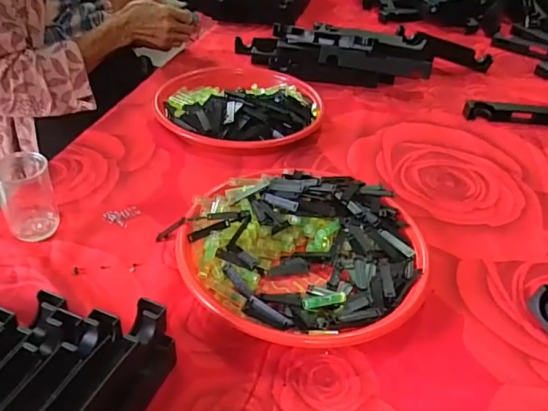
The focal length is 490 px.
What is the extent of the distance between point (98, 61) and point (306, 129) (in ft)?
1.338

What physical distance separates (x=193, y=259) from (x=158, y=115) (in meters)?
0.297

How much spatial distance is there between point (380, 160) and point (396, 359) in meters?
0.325

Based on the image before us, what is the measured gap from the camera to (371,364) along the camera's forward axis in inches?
16.63

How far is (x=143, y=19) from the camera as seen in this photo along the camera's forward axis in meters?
0.852

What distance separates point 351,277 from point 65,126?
712 mm

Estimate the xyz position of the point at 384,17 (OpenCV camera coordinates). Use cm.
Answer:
(25.9, -44.1, 113.9)

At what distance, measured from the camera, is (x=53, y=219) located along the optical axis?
53.1 centimetres

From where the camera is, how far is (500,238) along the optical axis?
56.3 centimetres

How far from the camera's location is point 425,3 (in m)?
1.152

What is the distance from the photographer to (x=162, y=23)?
858 mm

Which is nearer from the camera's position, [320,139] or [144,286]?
[144,286]

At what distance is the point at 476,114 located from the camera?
788mm

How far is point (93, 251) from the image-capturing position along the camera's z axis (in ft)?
1.685

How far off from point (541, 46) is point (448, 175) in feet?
1.846

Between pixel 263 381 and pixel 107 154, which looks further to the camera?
pixel 107 154

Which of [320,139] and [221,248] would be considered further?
[320,139]

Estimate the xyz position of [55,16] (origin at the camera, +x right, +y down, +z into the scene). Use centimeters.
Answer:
(-37.6, -32.6, 83.7)

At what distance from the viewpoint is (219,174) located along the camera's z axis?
63.7cm

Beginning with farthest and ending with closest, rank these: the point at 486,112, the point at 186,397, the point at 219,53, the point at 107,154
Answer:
the point at 219,53
the point at 486,112
the point at 107,154
the point at 186,397

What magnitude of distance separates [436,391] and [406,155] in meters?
0.369

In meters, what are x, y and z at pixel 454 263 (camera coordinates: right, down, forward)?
(0.196, 0.063, 0.526)

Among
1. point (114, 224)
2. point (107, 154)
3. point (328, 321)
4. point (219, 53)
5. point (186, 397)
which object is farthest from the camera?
point (219, 53)
